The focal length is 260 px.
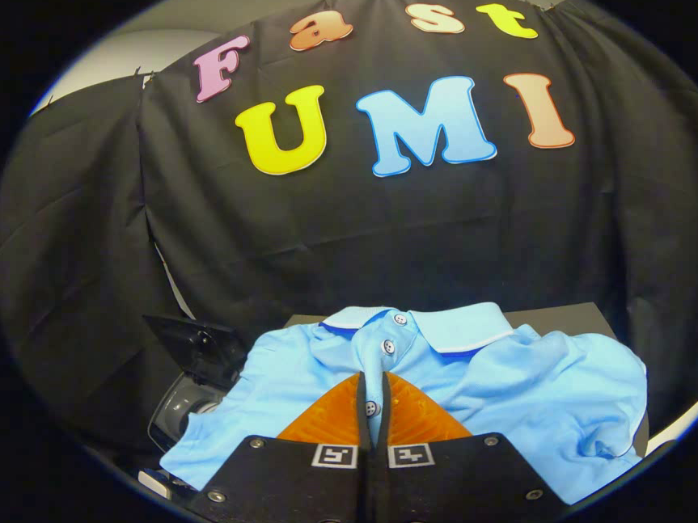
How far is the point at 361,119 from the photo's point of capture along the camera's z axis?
0.66 metres

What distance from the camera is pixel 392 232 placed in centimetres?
77.1

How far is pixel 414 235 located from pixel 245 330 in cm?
78.3

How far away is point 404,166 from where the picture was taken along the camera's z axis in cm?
68.2

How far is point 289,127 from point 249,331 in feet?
2.88

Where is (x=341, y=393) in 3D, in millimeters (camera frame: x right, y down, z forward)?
(-5, 74, 116)

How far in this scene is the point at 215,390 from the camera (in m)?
0.48

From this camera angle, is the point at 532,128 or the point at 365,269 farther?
the point at 365,269

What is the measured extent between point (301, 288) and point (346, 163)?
0.50 metres

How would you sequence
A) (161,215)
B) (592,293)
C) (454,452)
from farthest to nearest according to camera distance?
(161,215) → (592,293) → (454,452)

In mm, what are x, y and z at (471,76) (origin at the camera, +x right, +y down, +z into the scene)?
(314, -597, 497)

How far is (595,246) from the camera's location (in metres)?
0.54

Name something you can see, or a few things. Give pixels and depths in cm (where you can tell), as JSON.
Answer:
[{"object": "washer", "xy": [182, 413]}, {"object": "booth wall", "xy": [420, 238], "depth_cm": 74.9}, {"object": "shirt", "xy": [549, 392]}, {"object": "dark counter", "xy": [565, 318]}, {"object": "pale collar", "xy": [458, 326]}]

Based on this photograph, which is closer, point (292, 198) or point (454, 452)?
point (454, 452)

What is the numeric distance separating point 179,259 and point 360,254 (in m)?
0.70

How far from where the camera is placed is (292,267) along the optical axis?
896 mm

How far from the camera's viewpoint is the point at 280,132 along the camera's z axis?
73.5 centimetres

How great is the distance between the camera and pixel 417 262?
783 millimetres
